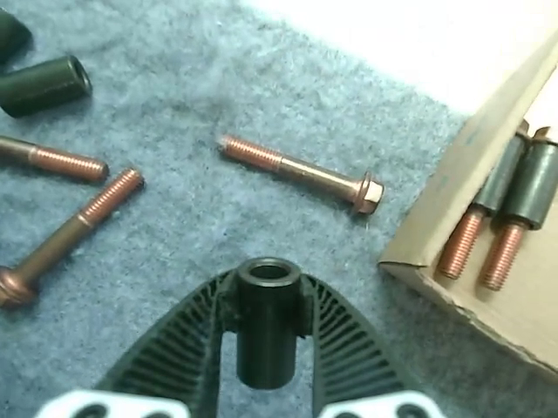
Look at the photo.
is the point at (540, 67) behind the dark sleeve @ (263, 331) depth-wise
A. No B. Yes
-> B
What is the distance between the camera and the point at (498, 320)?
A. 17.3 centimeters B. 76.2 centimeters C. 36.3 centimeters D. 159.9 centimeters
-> A
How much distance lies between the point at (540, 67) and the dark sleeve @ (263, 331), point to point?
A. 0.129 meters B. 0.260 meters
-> A
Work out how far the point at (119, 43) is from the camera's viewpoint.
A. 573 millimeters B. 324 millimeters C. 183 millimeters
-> C
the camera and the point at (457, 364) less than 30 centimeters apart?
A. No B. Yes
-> B
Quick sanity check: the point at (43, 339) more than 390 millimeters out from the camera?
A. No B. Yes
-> A
